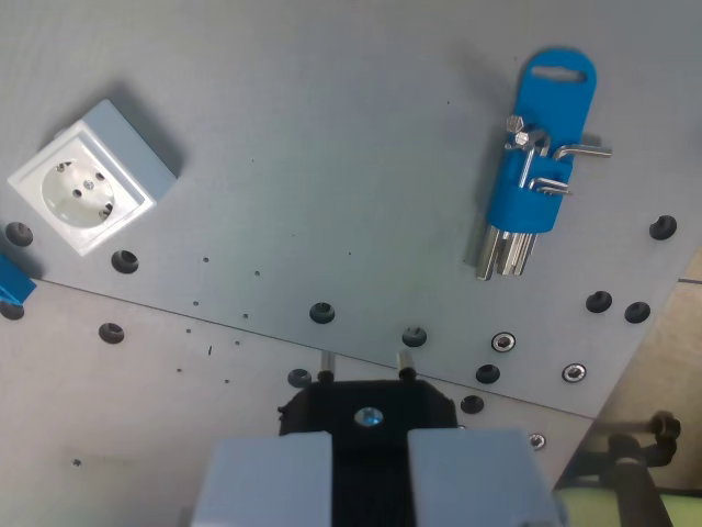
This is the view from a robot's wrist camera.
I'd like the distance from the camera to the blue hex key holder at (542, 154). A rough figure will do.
41 cm.

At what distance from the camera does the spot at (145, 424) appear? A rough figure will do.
52 cm.

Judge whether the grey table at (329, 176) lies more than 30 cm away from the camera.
Yep.

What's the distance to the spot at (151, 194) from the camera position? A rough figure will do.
39 cm.

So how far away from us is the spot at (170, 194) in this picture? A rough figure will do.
43 cm.

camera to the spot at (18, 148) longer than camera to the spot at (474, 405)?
Nope.

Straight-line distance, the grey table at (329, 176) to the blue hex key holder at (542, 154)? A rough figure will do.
13 cm.

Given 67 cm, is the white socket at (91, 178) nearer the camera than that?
Yep.

